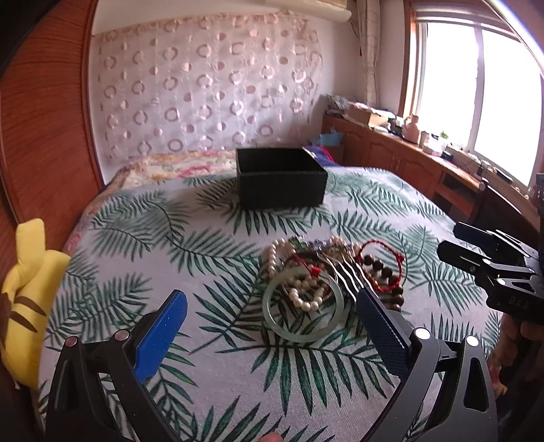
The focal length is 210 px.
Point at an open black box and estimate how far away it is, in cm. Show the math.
Pixel: (280, 178)
Endpoints: (237, 179), (327, 176)
Size in pixels = √((327 - 237)² + (179 - 176)²) = 90 px
True size ≈ 12.5 cm
Distance = focal length × true size / size in pixels = 210 × 12.5 / 90 = 29.2 cm
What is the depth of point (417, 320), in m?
0.163
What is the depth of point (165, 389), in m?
0.110
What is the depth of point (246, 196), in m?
0.284
